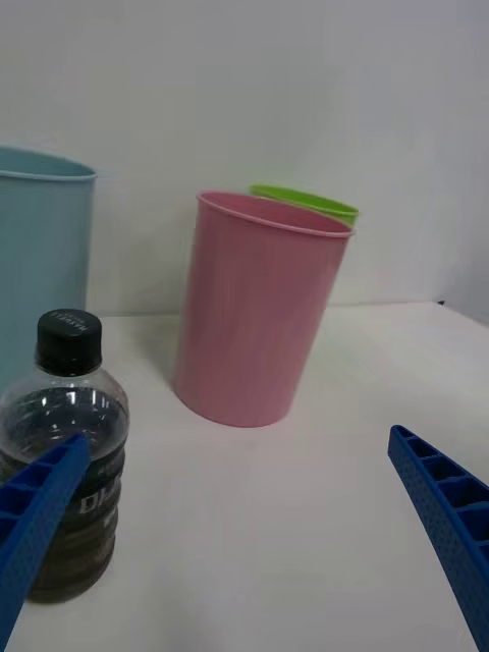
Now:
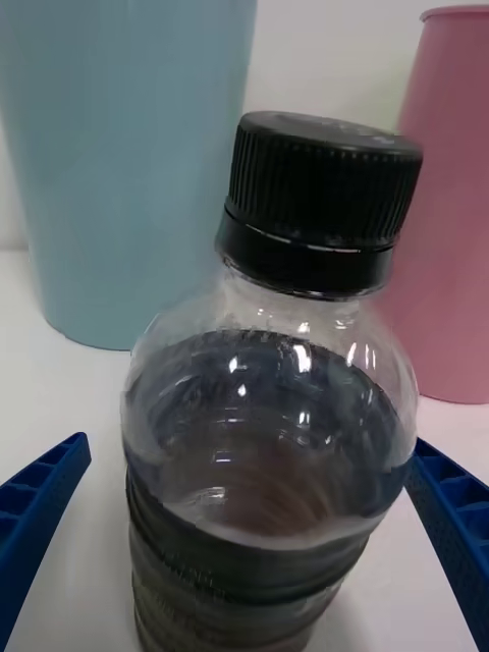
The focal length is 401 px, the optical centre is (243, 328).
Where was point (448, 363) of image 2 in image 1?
[229, 400]
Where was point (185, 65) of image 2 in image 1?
[41, 227]
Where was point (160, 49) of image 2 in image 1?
[23, 220]
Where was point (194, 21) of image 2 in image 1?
[45, 205]
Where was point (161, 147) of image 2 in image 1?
[25, 271]
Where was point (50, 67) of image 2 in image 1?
out of view
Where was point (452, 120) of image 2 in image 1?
[208, 259]
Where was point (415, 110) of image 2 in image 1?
[193, 247]
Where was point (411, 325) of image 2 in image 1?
[204, 377]
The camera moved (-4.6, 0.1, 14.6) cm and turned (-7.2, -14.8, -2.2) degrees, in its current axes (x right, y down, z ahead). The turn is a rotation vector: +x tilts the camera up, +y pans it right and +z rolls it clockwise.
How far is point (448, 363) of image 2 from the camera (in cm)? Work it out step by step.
Match in image 1: (229, 400)
Lens distortion: small
Without the rotation = (229, 400) rotated by (7.2, 14.8, 2.2) degrees = (332, 351)
Shift in x = 332 − 448 = -116 px
Pixels from centre = 332 − 243 = 89 px
Depth = (focal length × move right − pixels from centre × move ahead) / shift = (401 × (-4.6) − 89 × 14.6) / (-116) = (-1844.6 − 1299.4) / (-116) = -3144 / (-116) = 27.1 cm
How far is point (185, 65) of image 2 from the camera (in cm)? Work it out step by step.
Match in image 1: (41, 227)
Lens distortion: small
Without the rotation = (41, 227) rotated by (7.2, 14.8, 2.2) degrees = (158, 177)
Shift in y = 177 − 65 = 112 px
Pixels from centre = 177 − 328 = -151 px
Depth = (focal length × move down − pixels from centre × move ahead) / shift = (401 × 0.1 − (-151) × 14.6) / 112 = (40.1 − (-2204.6)) / 112 = 2244.7 / 112 = 20.0 cm
